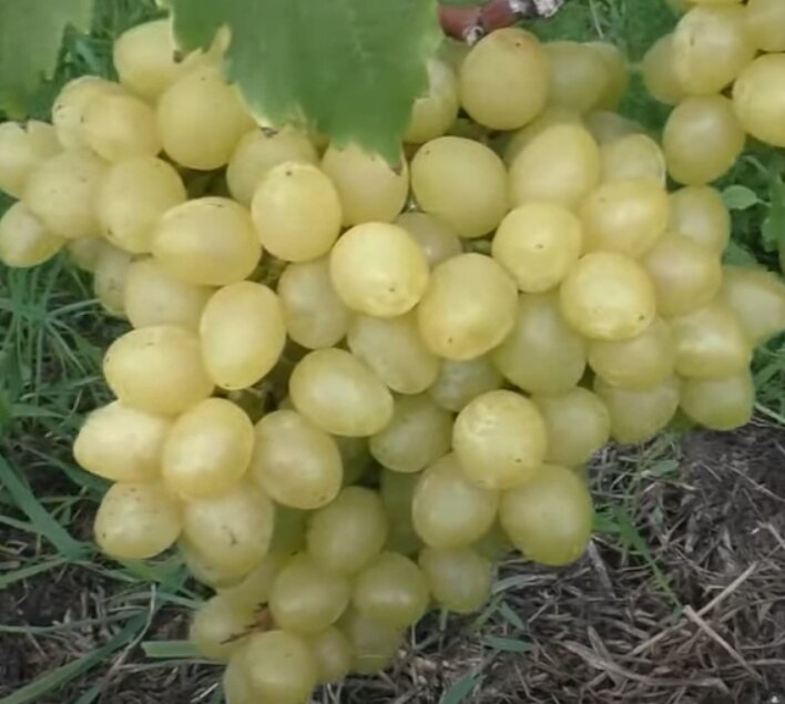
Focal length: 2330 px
* **width of the ripe yellow grape located at (157, 369):** 21 mm
* **camera-to-ripe yellow grape located at (157, 369) distance:** 540 mm
